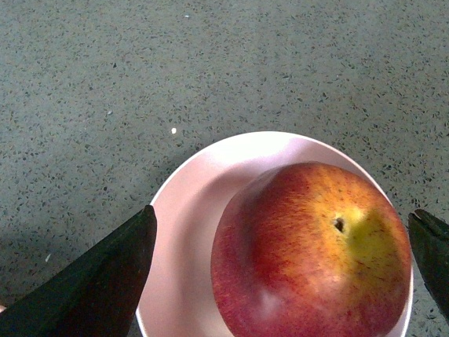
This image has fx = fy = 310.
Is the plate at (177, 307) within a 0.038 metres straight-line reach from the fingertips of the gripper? No
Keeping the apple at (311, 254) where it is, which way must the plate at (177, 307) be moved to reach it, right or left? Right
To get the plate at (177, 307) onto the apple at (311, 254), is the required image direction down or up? Up
